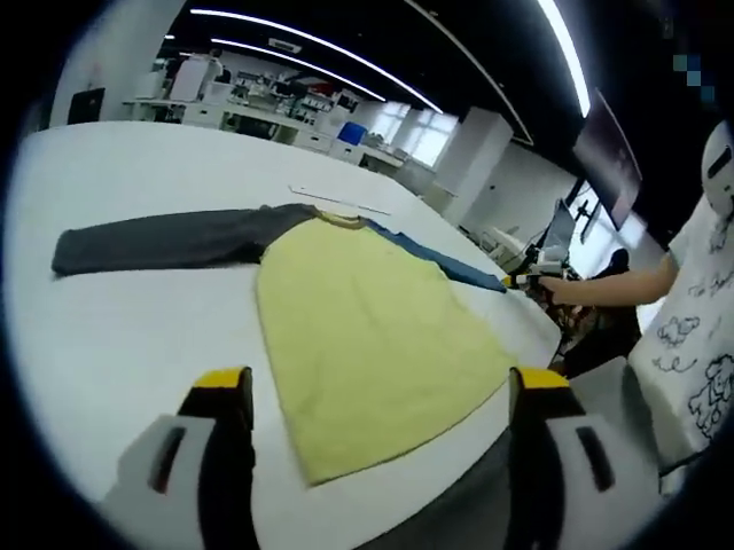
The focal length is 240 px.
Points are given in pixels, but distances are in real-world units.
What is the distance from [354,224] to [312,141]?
2.16 metres

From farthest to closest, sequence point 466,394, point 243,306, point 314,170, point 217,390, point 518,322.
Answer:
point 314,170 > point 518,322 > point 466,394 > point 243,306 > point 217,390

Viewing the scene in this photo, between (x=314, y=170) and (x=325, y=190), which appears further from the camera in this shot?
(x=314, y=170)

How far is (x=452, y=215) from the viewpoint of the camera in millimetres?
4564

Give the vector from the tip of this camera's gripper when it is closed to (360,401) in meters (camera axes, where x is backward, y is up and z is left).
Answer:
(-0.066, -0.067, 0.013)

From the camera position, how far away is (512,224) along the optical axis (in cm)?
455.4

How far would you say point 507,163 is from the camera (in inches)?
180.17

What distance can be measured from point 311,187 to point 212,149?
1.129ft

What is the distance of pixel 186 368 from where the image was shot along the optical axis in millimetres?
131

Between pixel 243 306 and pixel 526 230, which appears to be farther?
pixel 526 230

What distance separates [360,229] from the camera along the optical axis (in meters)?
0.49

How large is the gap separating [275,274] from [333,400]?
160 millimetres

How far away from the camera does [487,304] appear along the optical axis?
50.8 centimetres

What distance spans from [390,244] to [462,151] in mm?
4628

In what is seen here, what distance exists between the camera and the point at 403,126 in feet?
19.40

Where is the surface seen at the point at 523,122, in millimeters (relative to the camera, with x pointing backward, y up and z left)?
(-3404, 2825, -2806)

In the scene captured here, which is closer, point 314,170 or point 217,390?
point 217,390

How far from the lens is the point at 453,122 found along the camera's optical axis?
477.0 cm

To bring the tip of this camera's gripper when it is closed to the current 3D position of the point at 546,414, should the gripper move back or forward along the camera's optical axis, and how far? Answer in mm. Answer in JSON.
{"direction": "back", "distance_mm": 66}

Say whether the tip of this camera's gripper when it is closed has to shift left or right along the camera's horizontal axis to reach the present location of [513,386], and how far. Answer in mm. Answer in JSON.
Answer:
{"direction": "right", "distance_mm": 65}

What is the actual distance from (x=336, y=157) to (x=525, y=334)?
8.226ft

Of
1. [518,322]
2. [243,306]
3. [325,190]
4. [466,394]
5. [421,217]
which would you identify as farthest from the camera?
[421,217]

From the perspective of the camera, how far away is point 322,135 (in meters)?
2.19

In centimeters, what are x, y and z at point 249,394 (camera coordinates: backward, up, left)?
(-9.0, -5.9, 6.0)

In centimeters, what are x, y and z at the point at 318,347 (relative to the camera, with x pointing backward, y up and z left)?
(-21.9, -7.6, 5.7)

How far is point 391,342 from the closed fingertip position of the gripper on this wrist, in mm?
154

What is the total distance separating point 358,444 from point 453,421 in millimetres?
113
